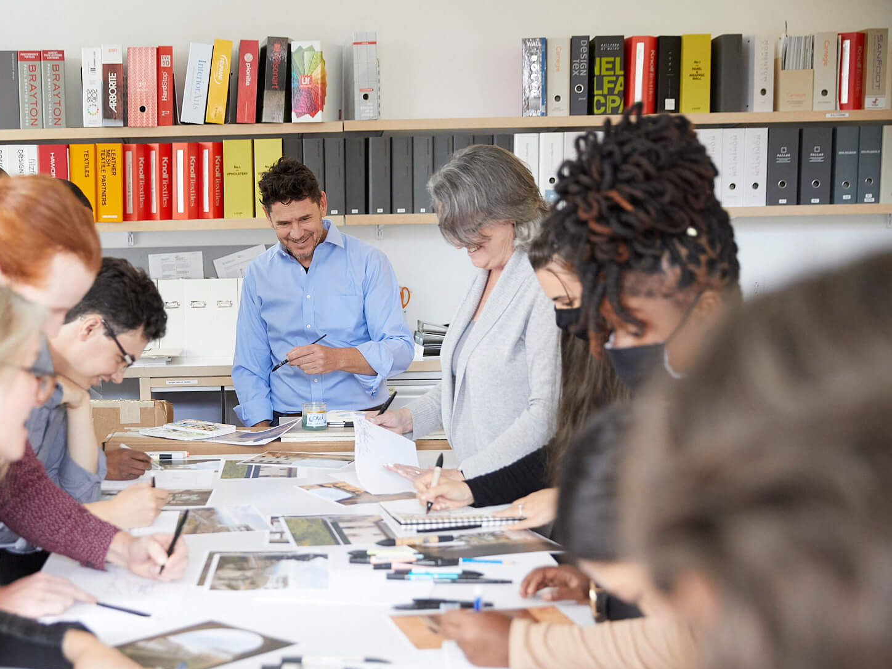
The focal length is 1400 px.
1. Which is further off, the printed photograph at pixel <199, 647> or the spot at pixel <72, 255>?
spot at pixel <72, 255>
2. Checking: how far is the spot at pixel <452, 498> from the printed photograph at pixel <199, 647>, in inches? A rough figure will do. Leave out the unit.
38
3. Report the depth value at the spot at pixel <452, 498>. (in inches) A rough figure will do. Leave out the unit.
112
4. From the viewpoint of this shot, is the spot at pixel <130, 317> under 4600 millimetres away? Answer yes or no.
Yes.
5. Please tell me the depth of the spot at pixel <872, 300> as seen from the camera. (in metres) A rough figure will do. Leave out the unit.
1.04
